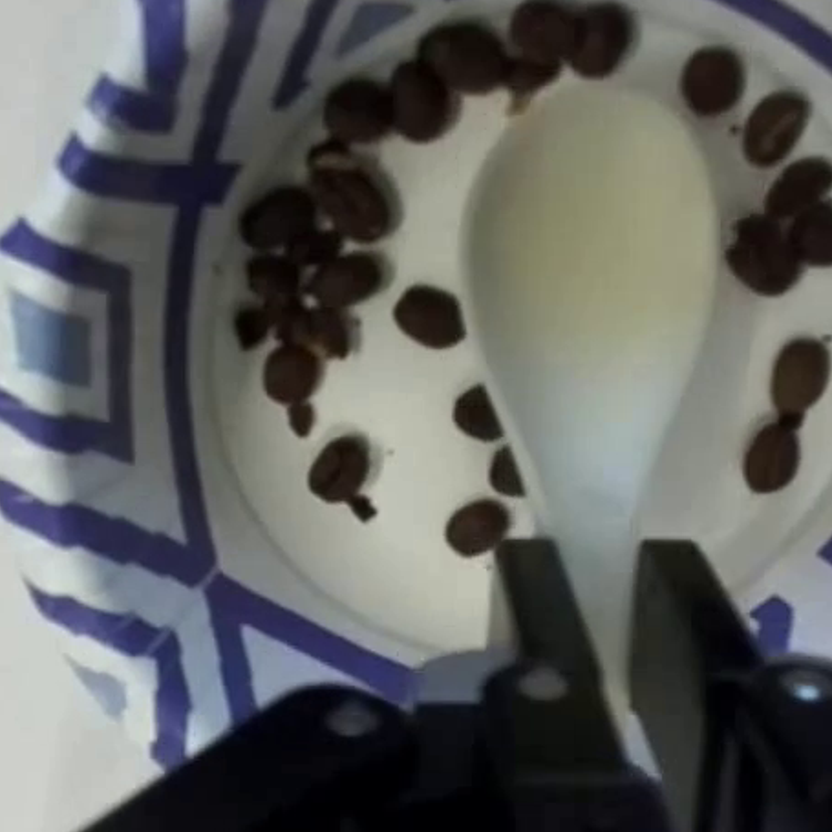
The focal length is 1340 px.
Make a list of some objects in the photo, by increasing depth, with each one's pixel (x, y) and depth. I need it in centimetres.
1. brown coffee bean: [606, 39]; 16.9 cm
2. brown coffee bean: [469, 57]; 17.0 cm
3. brown coffee bean: [712, 81]; 17.2 cm
4. brown coffee bean: [774, 128]; 17.3 cm
5. brown coffee bean: [357, 112]; 17.4 cm
6. brown coffee bean: [423, 103]; 17.4 cm
7. brown coffee bean: [286, 214]; 18.0 cm
8. brown coffee bean: [761, 256]; 18.2 cm
9. brown coffee bean: [344, 282]; 18.5 cm
10. brown coffee bean: [430, 317]; 18.7 cm
11. brown coffee bean: [801, 368]; 19.0 cm
12. brown coffee bean: [291, 375]; 19.0 cm
13. brown coffee bean: [341, 470]; 19.5 cm
14. brown coffee bean: [770, 461]; 19.5 cm

